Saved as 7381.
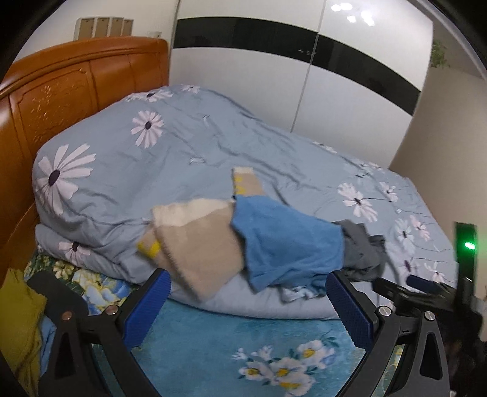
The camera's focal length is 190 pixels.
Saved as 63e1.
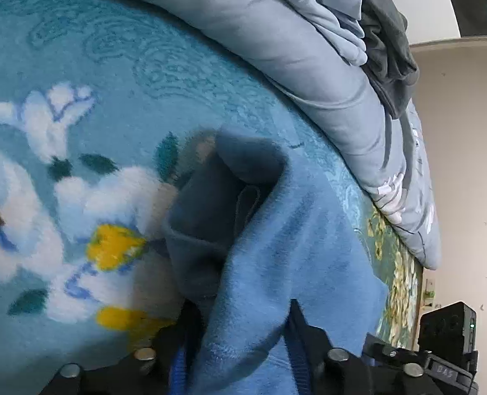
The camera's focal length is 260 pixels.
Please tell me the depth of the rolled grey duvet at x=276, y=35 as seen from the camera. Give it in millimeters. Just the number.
145
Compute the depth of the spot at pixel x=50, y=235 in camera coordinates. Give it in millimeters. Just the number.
79
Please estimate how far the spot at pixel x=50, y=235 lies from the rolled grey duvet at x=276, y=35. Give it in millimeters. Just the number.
168
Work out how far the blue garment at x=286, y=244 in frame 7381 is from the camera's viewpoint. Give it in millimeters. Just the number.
407
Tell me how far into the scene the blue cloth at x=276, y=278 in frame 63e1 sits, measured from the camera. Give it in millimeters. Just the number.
99
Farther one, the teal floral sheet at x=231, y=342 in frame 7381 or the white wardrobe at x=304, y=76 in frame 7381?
white wardrobe
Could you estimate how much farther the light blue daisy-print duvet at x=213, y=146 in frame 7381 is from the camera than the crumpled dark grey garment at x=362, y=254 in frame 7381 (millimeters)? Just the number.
372
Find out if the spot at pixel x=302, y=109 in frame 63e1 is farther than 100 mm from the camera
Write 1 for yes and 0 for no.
1
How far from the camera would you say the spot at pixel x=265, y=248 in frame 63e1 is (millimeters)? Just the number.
100
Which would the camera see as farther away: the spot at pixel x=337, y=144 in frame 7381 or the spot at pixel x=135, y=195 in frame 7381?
spot at pixel x=337, y=144 in frame 7381
